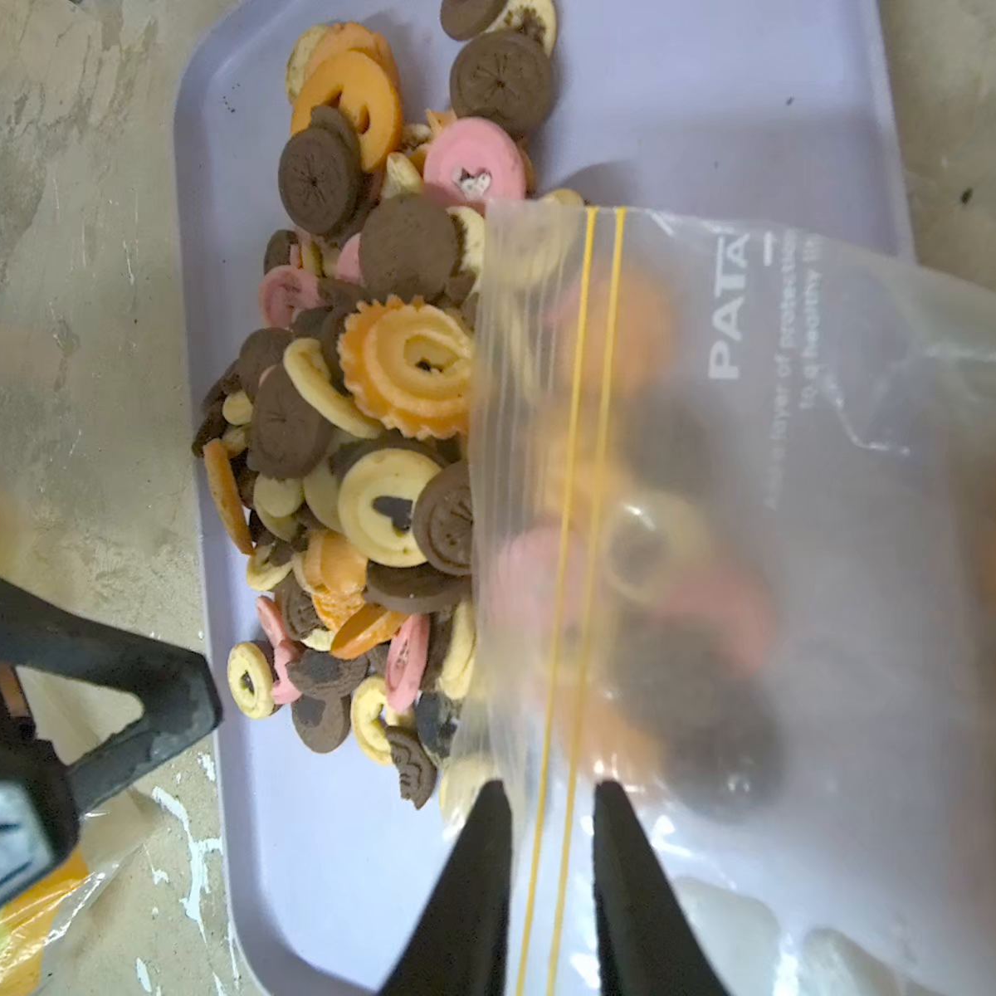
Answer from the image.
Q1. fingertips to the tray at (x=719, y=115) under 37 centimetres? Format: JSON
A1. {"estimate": true}

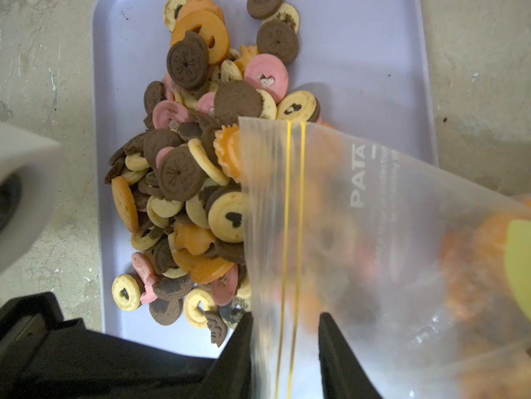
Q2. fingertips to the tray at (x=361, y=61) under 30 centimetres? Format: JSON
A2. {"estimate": true}

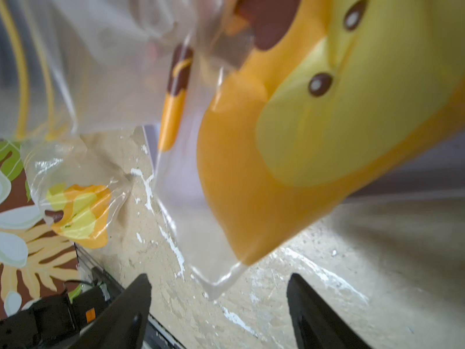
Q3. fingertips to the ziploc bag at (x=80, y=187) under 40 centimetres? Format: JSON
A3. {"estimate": true}

